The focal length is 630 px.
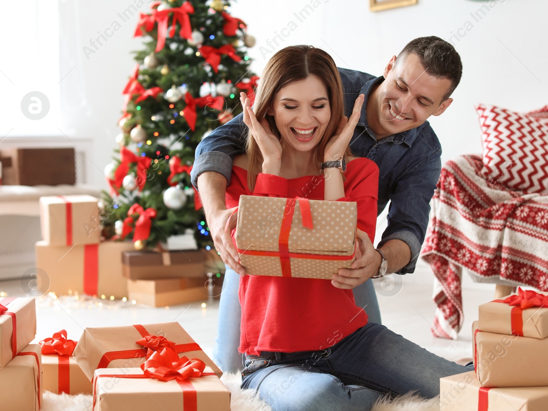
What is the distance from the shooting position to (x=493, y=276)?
93.9 inches

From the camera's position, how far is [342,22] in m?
3.91

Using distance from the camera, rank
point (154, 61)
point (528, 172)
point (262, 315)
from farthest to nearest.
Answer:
point (154, 61)
point (528, 172)
point (262, 315)

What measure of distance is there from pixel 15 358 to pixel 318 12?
3138 mm

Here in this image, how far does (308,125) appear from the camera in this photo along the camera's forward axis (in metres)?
1.49

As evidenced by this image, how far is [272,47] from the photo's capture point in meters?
4.32

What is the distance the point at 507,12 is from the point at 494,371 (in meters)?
2.48

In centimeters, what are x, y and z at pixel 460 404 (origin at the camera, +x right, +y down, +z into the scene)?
(41, 43, 135)

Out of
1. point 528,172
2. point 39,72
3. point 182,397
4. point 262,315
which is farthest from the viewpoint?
point 39,72

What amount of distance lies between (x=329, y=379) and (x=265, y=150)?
0.54 metres

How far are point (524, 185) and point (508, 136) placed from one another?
0.71ft

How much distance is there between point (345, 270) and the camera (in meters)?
1.39

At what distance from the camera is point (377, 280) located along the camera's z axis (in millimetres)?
3660

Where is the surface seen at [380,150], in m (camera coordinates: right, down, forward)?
(0.30, -0.16, 1.76)

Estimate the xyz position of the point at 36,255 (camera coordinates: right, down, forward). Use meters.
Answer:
(-1.29, 0.27, 3.46)

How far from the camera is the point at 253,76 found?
3.23 meters

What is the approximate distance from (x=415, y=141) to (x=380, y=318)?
52cm

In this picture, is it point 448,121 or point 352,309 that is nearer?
point 352,309

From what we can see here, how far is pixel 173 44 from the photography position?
3.25 meters

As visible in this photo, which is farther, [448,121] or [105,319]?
[448,121]

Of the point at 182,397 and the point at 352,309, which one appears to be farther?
the point at 352,309

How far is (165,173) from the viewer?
10.5 ft

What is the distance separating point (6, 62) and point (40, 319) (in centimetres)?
228
